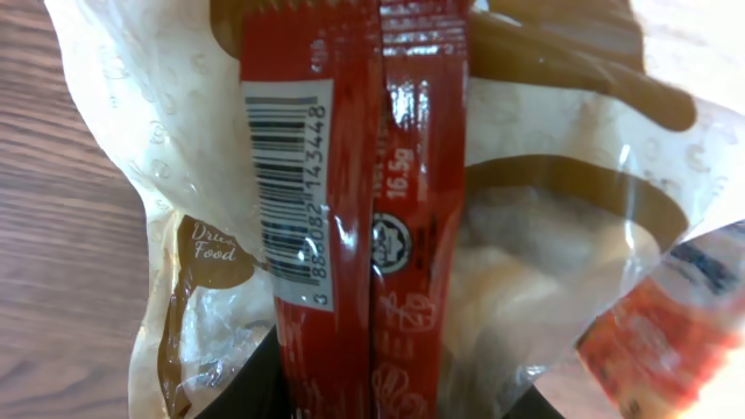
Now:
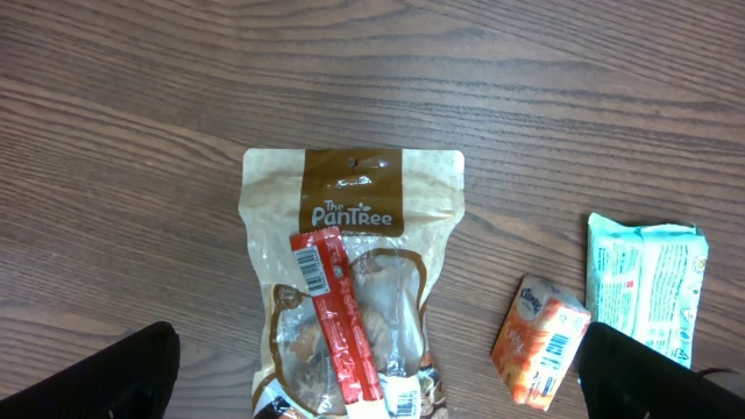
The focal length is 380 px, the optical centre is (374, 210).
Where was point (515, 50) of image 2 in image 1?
out of view
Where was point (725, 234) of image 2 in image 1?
out of view
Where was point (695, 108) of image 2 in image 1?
out of view
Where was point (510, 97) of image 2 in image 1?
out of view
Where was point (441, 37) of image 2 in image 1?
out of view
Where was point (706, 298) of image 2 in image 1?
out of view
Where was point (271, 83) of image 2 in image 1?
out of view
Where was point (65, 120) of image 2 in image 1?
out of view
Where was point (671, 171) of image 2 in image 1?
out of view
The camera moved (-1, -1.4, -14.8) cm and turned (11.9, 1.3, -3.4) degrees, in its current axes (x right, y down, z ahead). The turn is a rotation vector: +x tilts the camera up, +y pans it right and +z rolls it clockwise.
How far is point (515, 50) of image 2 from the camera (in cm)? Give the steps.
In image 1: out of view, so can't triangulate
Depth by eye ≈ 26.1 cm
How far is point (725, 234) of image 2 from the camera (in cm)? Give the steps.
In image 1: out of view, so can't triangulate
Depth by eye ≈ 28.4 cm
